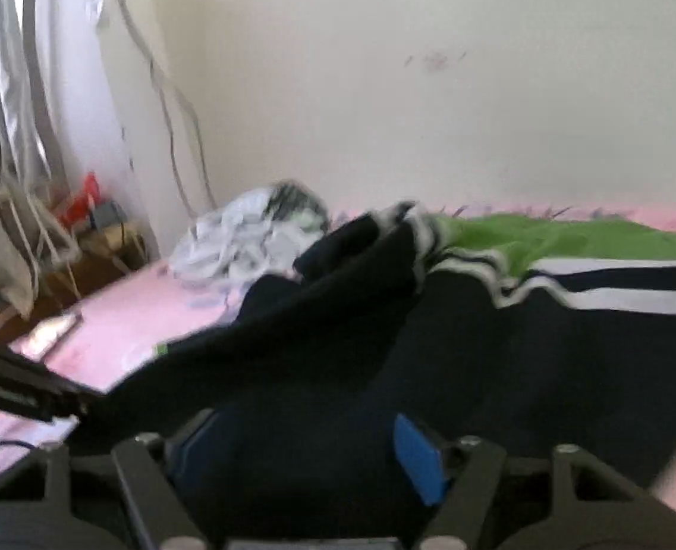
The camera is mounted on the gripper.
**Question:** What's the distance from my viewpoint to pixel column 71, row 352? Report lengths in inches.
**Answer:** 17.1 in.

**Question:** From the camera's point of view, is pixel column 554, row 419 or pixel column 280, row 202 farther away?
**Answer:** Pixel column 280, row 202.

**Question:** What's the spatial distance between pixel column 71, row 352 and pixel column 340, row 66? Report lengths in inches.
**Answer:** 21.6 in.

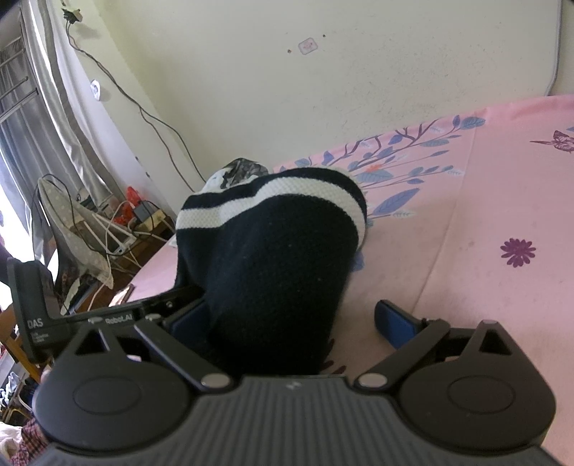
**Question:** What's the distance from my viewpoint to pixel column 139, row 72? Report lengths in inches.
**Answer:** 25.3 in.

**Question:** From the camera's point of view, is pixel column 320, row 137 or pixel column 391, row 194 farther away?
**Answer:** Pixel column 320, row 137.

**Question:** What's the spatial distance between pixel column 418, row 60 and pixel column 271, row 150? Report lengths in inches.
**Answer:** 16.1 in.

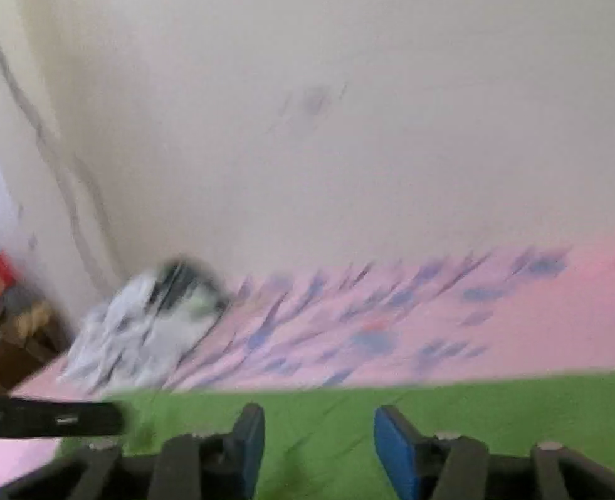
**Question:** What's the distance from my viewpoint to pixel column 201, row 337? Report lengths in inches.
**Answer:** 22.3 in.

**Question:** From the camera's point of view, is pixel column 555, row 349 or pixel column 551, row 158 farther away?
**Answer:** Pixel column 551, row 158.

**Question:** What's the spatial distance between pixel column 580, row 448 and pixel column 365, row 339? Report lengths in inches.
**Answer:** 10.9 in.

